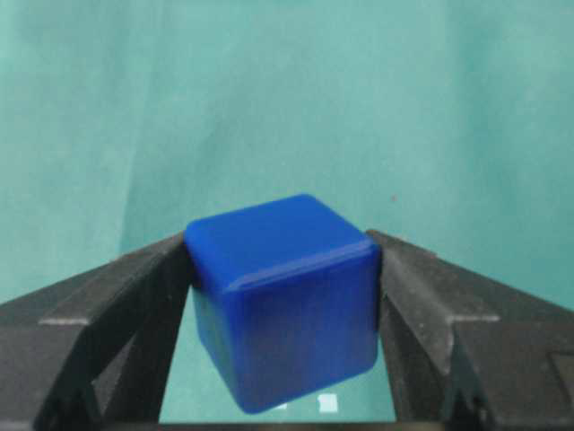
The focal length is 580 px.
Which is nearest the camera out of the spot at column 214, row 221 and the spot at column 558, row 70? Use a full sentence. In the depth comparison of the spot at column 214, row 221 and the spot at column 558, row 70, the closer one is the spot at column 214, row 221.
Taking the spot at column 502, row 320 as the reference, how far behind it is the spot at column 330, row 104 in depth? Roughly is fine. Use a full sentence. The spot at column 330, row 104 is farther from the camera than the spot at column 502, row 320 by 20 cm.
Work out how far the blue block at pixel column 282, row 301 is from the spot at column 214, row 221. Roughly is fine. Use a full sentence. Between the blue block at pixel column 282, row 301 and the spot at column 214, row 221, the distance is 3 cm.
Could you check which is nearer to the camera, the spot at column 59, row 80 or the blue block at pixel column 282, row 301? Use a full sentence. In the comparison between the spot at column 59, row 80 and the blue block at pixel column 282, row 301, the closer to the camera is the blue block at pixel column 282, row 301.
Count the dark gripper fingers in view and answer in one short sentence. There are two dark gripper fingers.
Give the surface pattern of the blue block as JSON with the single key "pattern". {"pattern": "plain"}
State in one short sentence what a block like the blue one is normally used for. It is normally used for stacking or building.
